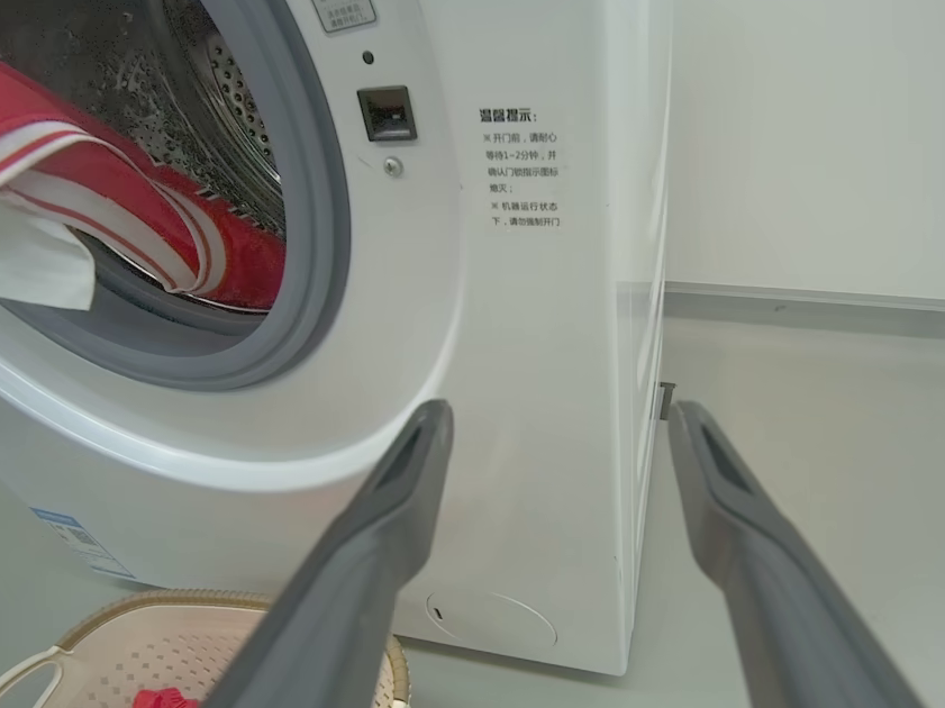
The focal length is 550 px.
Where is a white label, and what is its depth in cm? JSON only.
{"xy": [10, 255], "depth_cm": 25.4}
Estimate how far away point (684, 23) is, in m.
0.638
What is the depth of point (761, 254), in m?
0.799
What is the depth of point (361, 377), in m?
0.329
